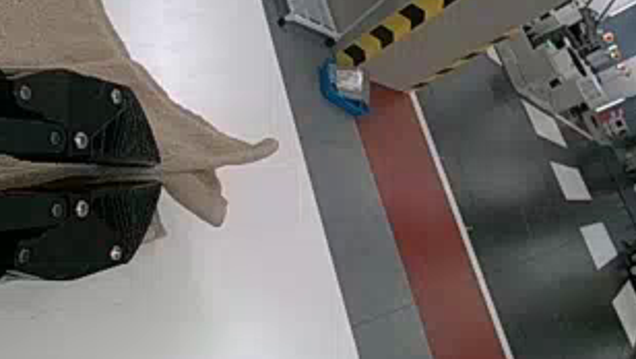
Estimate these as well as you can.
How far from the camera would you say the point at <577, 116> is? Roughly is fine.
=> about 971 centimeters
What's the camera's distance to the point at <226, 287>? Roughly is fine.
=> about 42 centimeters
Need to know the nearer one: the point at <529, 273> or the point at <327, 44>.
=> the point at <327, 44>
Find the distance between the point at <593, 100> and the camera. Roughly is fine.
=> about 951 centimeters
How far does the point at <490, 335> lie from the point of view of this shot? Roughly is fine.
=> about 270 centimeters
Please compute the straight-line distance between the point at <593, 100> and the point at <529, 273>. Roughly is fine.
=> about 755 centimeters
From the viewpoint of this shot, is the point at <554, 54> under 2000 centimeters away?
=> yes
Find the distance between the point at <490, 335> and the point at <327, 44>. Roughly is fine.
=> about 197 centimeters
